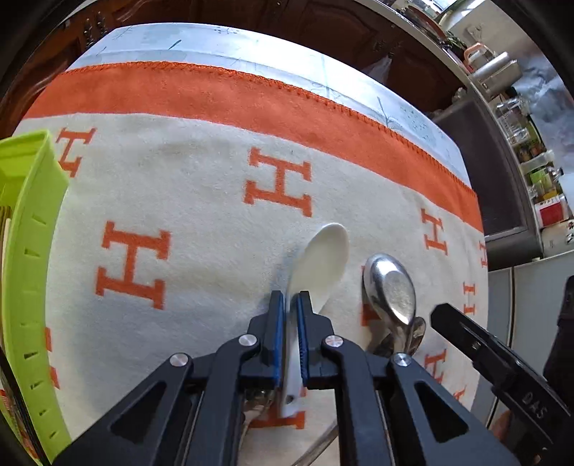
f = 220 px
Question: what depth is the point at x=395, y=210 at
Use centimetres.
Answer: Maybe 18.2 centimetres.

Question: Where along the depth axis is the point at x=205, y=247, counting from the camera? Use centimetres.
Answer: Close to 12.1 centimetres.

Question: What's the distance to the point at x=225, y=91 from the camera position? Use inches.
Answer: It's 5.9 inches away.

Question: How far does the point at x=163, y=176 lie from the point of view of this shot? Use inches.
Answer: Roughly 4.7 inches.

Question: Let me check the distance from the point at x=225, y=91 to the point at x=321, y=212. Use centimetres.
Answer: My estimate is 13.1 centimetres.

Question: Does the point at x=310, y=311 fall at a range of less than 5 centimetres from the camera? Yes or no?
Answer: No.

